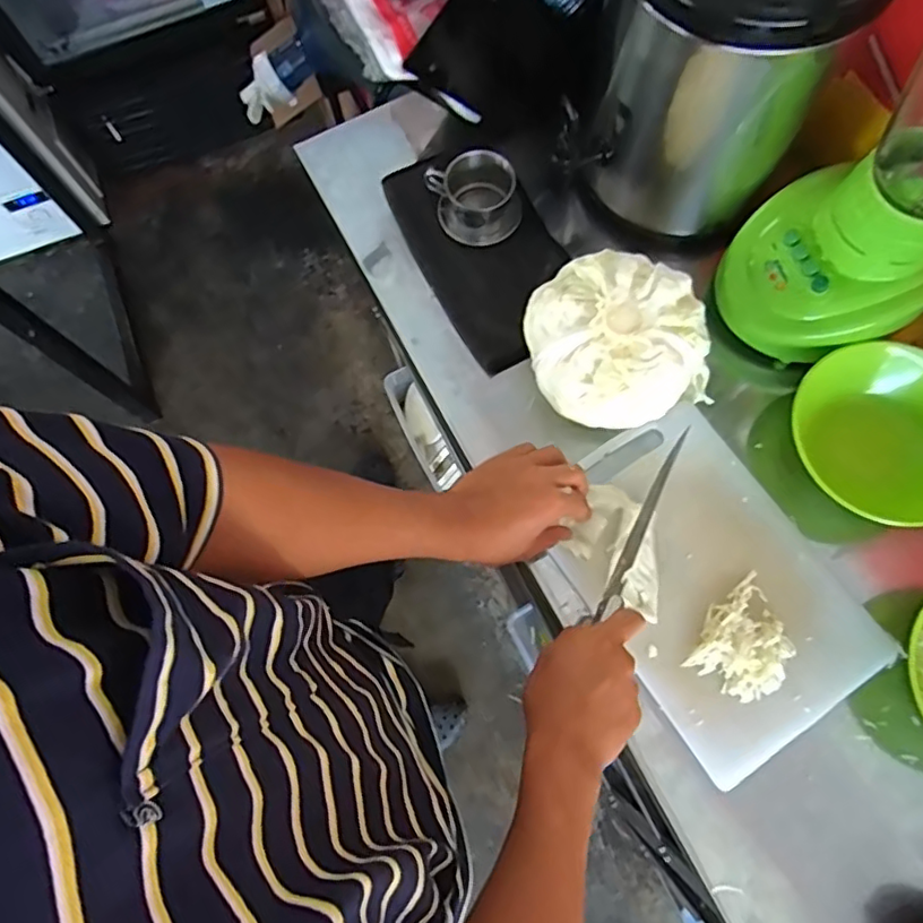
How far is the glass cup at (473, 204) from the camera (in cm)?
69.9
